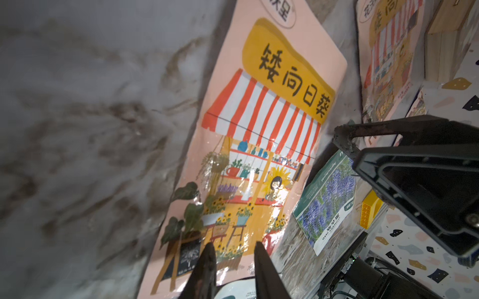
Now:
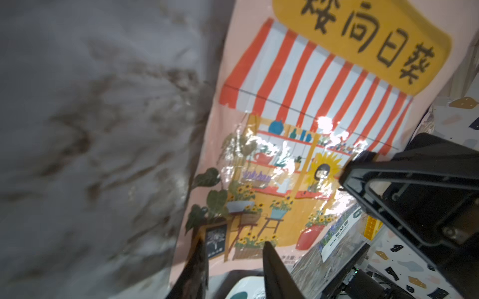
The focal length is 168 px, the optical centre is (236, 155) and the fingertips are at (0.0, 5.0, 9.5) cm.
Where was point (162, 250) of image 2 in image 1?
[134, 270]
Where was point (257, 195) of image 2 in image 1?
[227, 206]
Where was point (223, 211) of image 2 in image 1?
[198, 224]
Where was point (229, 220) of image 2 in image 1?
[203, 234]
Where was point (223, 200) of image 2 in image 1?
[200, 213]
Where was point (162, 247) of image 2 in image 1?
[134, 268]
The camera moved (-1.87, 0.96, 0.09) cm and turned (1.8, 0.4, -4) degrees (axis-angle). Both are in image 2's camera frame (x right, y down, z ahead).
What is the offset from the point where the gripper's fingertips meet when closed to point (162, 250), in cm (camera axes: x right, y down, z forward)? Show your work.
In image 1: (134, 270)
Lens distortion: small
Corrected for the turn = (134, 270) rotated by (-1.8, -0.4, 4) degrees = (122, 271)
Shift in x = 122 - 162 = -40 px
Pixels from centre = 122 - 236 = -114 px
Depth = (focal length × move right - pixels from centre × move ahead) / shift = (168 × (-1.87) - (-114) × 0.09) / (-40) = (-314.16 - (-10.26)) / (-40) = -303.9 / (-40) = 7.6 cm
Right of the camera ≈ -3.4 cm
Down from the camera ≈ 4.0 cm
From the fingertips = (right, down, depth) - fingertips = (-3.4, 4.0, 7.6) - (0.0, 5.0, 9.5) = (-3.4, -1.0, -1.9) cm
Between the fingers? no
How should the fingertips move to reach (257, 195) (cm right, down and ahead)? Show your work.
In image 1: (227, 206)
Lens distortion: small
Corrected for the turn = (227, 206) rotated by (-1.8, -0.4, 4) degrees = (222, 211)
Shift in x = 222 - 257 = -35 px
Pixels from centre = 222 - 236 = -14 px
Depth = (focal length × move right - pixels from centre × move ahead) / shift = (168 × (-1.87) - (-14) × 0.09) / (-35) = (-314.16 - (-1.26)) / (-35) = -312.9 / (-35) = 8.9 cm
Right of the camera = (x - centre x) × depth / focal length = (257 - 236) × 8.9 / 168 = 1.1 cm
Down from the camera = (y - centre y) × depth / focal length = (195 - 155) × 8.9 / 168 = 2.1 cm
From the fingertips = (right, down, depth) - fingertips = (1.1, 2.1, 8.9) - (0.0, 5.0, 9.5) = (1.1, -2.9, -0.6) cm
Between the fingers? no
